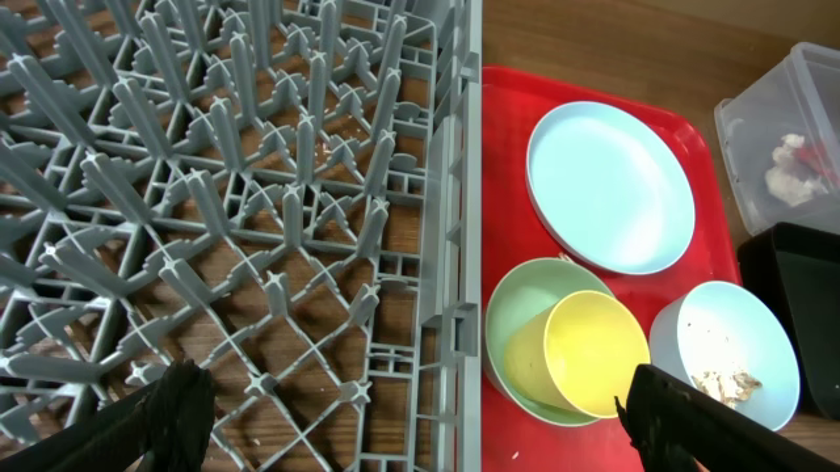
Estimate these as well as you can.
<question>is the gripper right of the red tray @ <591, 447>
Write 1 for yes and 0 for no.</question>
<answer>0</answer>
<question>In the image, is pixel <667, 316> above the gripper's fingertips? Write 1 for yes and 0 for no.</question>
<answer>1.</answer>
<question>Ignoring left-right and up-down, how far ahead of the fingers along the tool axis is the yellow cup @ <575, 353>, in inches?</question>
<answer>7.0 in ahead.</answer>
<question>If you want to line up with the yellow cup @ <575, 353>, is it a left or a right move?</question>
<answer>The yellow cup @ <575, 353>? right.</answer>
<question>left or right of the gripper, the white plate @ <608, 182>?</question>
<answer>Easy: right.</answer>
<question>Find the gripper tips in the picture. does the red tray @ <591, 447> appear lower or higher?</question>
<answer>The red tray @ <591, 447> is lower in the picture.</answer>
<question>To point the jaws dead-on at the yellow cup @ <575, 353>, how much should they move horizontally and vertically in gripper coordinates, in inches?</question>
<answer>The in-plane displacement from the gripper axis to the yellow cup @ <575, 353> amounts to 4.6 in to the right and 5.7 in down.</answer>
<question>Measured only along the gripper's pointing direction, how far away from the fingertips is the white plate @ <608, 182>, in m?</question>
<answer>Looks like 0.337 m.</answer>
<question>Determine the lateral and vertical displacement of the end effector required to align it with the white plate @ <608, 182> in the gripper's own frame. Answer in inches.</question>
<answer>Go 7.4 in to the right and 2.6 in down.</answer>
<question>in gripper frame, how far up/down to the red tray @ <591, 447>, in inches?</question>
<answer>In the tool frame, the vertical correction needed to align with the red tray @ <591, 447> is 8.7 in down.</answer>
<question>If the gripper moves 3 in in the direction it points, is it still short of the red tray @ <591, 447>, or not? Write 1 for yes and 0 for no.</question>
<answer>1</answer>
